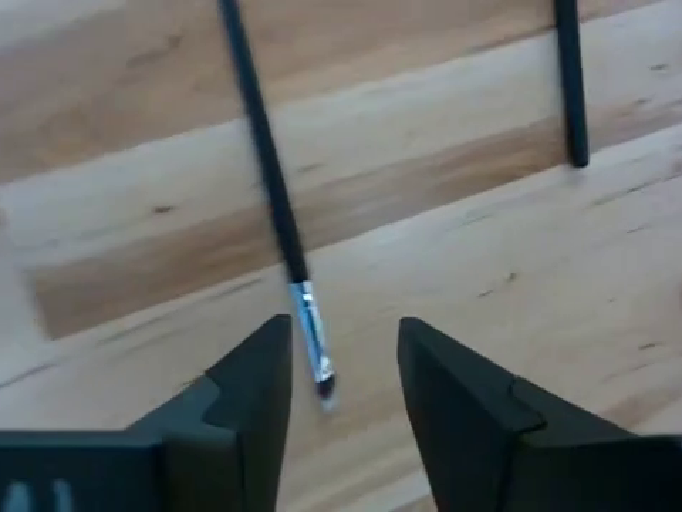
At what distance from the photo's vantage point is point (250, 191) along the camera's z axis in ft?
0.44

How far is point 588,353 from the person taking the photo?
0.17 meters

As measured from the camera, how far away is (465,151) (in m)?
0.15

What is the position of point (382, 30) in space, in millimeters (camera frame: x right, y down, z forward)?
(13, -70, 145)

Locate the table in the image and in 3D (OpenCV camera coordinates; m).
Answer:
[536, 285], at (0.067, 0.010, 0.163)

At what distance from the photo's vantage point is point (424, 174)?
150 millimetres

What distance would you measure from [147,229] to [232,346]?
4.2 cm

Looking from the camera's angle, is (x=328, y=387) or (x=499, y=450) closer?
(x=499, y=450)

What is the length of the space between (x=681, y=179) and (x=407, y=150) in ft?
0.36

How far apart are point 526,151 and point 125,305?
13.7 centimetres

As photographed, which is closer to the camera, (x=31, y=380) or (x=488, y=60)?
(x=31, y=380)

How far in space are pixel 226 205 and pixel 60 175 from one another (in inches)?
1.80

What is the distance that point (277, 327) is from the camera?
0.315 ft

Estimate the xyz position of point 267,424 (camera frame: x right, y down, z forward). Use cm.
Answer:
(-1.2, 2.6, 7.1)

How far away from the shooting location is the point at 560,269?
166 millimetres

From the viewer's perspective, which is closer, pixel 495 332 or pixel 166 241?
pixel 166 241

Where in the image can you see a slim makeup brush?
(266, 172)

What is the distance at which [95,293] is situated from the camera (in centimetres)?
12.4

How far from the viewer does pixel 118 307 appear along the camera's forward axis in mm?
126
